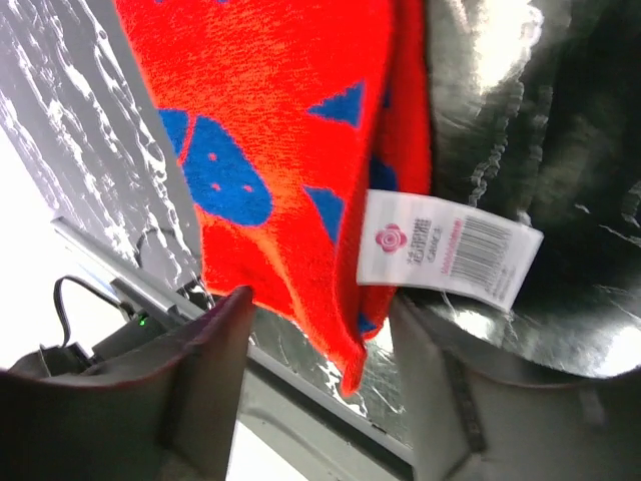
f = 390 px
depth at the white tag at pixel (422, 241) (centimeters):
11.8
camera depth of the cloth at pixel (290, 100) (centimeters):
12.2
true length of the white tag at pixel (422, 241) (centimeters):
4.8
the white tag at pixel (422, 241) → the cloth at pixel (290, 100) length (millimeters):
59
